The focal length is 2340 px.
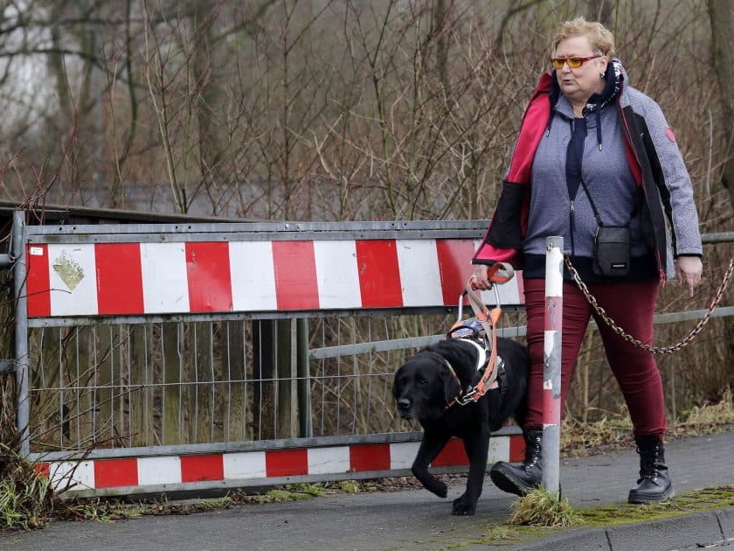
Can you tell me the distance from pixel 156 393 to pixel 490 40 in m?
7.52

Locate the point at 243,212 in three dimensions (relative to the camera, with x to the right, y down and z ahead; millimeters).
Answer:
(-1009, -517, 19055)

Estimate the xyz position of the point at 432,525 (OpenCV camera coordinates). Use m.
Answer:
(0.28, 1.05, 9.85)

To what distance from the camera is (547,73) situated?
10.6m

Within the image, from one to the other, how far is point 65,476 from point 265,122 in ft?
31.8

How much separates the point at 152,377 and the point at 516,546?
397cm

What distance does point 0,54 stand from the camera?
43.1 metres

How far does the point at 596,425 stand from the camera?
17.6 meters

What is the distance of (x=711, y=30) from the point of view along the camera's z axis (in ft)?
66.7

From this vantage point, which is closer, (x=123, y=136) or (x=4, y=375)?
(x=4, y=375)

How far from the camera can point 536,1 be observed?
2026cm

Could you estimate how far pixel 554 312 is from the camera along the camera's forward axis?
9498mm

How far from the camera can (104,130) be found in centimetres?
3051

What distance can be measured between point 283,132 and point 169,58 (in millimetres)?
1659

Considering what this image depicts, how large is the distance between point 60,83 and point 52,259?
30.7 metres

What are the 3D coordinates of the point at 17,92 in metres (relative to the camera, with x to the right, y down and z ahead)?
(-6.22, -3.26, 41.61)

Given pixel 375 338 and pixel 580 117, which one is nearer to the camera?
pixel 580 117

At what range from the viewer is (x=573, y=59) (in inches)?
400

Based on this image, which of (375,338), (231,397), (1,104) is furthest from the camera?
(1,104)

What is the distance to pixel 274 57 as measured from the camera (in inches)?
772

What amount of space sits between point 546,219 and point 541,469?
1.09 metres

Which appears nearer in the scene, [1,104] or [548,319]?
[548,319]

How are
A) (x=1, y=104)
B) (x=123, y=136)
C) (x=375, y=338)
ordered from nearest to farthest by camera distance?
1. (x=375, y=338)
2. (x=123, y=136)
3. (x=1, y=104)
